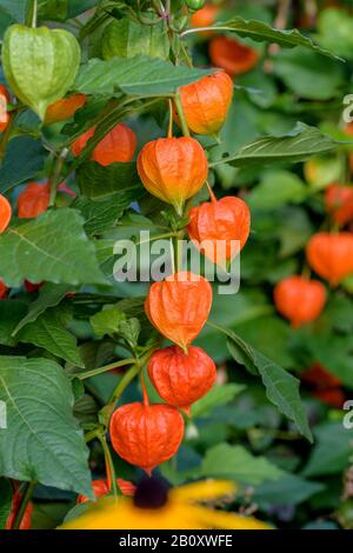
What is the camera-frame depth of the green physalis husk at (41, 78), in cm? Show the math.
Edges: (42, 26), (42, 121)
Actual size parallel to the image plane ≈ 5.6 cm
Size in pixels = 121 - 26 = 95 px
Focal length ≈ 1920 px
Distance = focal length · actual size / size in pixels = 1920 · 5.6 / 95 = 113.2 cm
